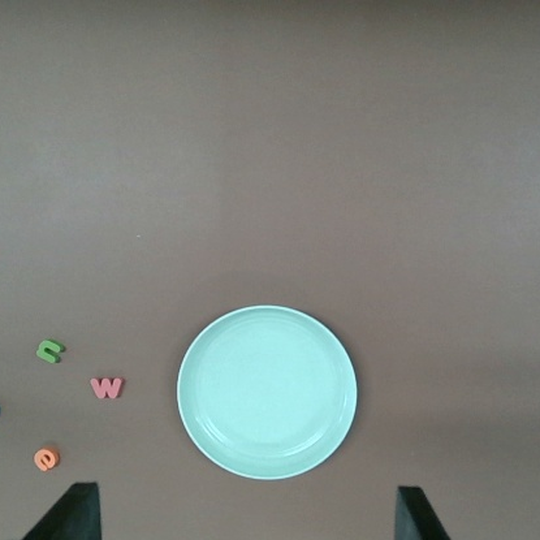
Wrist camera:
How about the blue plate at (266,376), does it exceed 30 centimeters across? True or false? -> false
